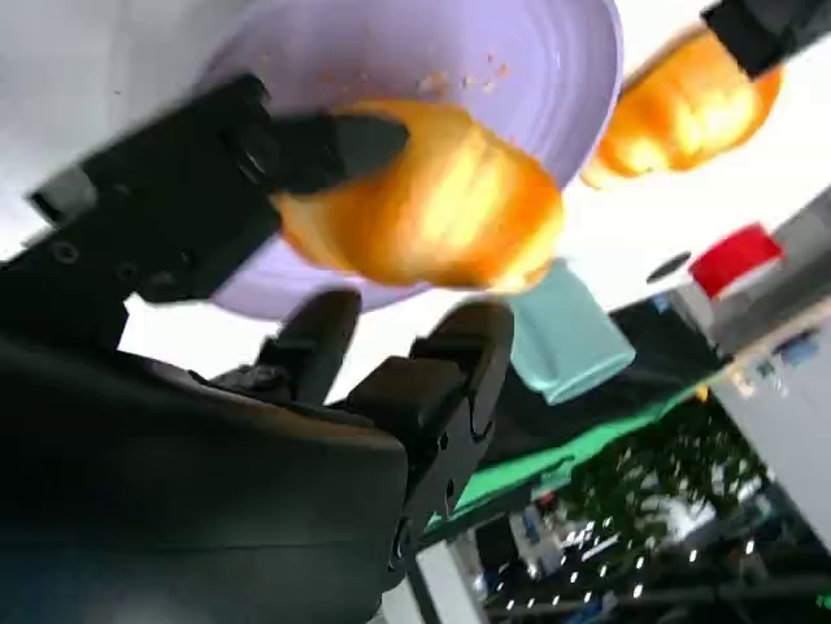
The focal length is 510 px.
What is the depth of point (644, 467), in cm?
343.1
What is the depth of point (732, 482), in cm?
319.3
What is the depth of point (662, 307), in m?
0.98
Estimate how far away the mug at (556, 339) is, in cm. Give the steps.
Actual span ≈ 8.6 cm
Edges: (515, 370), (600, 308)
Span in the image = √((600 − 515)² + (370 − 308)²) = 105 px
Distance = focal length × actual span / span in the image = 510 × 8.6 / 105 = 41.8 cm
